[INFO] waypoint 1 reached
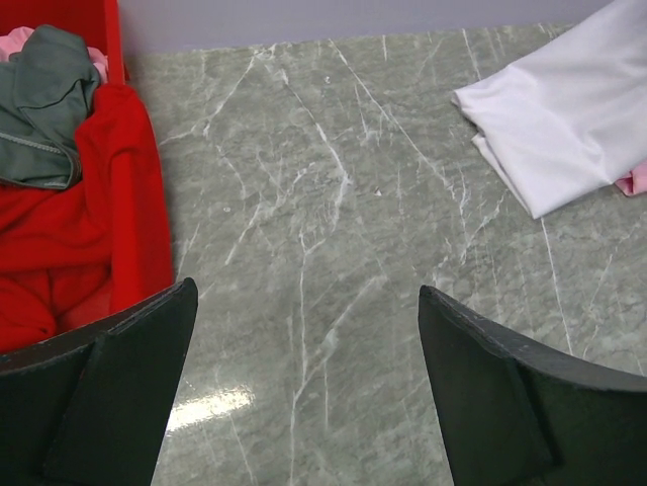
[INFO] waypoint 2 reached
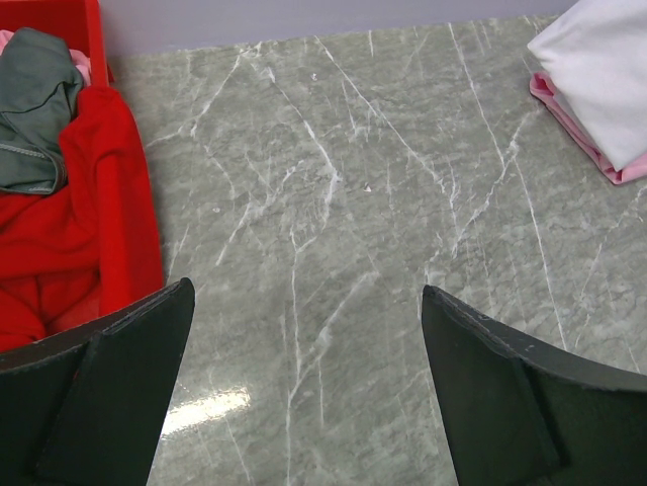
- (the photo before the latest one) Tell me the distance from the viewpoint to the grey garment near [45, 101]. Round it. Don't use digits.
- Fifteen inches
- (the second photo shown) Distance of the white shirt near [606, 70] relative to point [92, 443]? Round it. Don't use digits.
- Twenty-four inches
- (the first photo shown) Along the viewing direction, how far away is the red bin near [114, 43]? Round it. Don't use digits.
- Seventeen inches
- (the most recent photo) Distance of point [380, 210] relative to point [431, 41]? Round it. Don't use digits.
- Fourteen inches
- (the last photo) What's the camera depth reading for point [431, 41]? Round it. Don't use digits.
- Twenty-five inches
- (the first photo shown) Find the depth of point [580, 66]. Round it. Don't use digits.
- Nineteen inches
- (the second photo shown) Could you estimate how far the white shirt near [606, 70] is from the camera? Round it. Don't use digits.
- Nineteen inches
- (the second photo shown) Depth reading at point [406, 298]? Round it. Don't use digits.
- Sixteen inches
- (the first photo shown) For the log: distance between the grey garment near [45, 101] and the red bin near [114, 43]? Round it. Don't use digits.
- Four inches
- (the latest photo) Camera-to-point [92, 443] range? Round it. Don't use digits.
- Three inches
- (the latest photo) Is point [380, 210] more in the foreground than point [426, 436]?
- No
